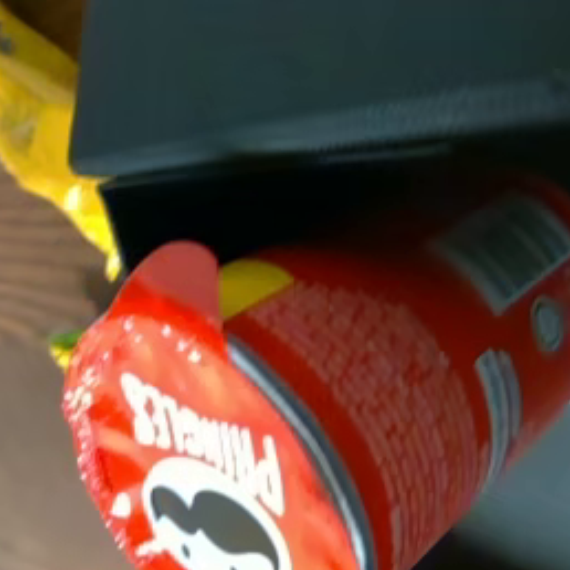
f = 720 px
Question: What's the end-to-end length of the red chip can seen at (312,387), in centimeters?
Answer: 10.9cm

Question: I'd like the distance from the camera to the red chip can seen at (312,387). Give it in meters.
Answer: 0.098m

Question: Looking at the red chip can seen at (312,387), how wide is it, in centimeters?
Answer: 5.6cm

